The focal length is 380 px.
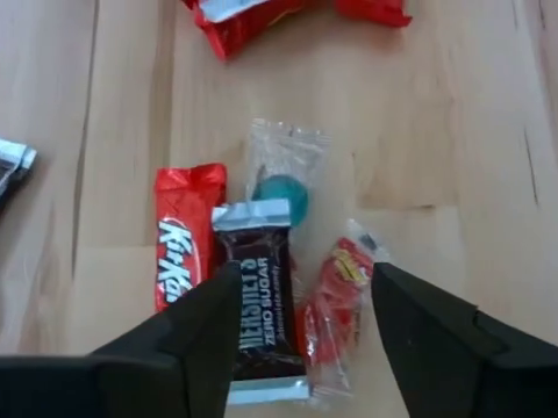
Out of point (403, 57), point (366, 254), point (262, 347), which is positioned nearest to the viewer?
point (262, 347)

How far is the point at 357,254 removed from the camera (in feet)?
0.528

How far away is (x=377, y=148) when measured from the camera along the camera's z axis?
17.5 cm

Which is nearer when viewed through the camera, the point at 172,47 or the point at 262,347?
the point at 262,347

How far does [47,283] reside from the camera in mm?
170

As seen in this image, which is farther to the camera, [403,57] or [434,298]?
[403,57]

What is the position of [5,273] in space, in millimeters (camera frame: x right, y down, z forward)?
(-128, 30, 173)

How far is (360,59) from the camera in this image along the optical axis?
18.6cm

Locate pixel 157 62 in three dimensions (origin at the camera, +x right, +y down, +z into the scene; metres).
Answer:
(-0.063, -0.076, 0.194)

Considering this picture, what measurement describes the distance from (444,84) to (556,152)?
0.190 feet

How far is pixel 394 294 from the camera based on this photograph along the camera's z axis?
8.9cm

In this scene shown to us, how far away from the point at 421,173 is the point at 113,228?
0.472 feet

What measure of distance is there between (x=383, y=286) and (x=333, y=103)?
0.361 feet

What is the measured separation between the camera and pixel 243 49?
0.192 meters

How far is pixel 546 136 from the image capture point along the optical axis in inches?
6.73

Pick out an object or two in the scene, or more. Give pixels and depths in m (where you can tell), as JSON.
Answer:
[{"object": "clear-wrapped teal sweet", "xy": [280, 199]}, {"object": "red KitKat", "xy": [181, 236], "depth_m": 0.156}]

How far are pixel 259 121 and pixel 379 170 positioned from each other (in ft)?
0.200

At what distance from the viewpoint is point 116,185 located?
180 millimetres
